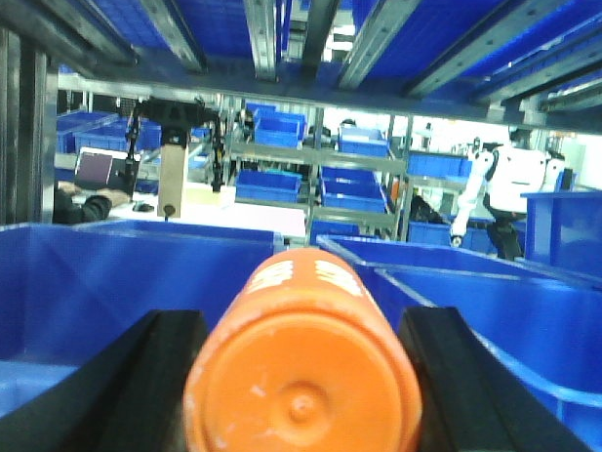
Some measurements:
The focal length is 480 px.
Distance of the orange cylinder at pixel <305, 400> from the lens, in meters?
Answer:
0.088 m
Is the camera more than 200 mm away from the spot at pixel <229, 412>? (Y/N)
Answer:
N
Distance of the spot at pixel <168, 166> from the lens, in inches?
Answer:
68.2 in
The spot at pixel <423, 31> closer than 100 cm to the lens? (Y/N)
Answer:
Y
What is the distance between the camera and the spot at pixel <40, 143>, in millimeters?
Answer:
853 mm
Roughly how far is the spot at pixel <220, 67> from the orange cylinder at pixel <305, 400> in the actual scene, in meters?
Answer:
0.948 m
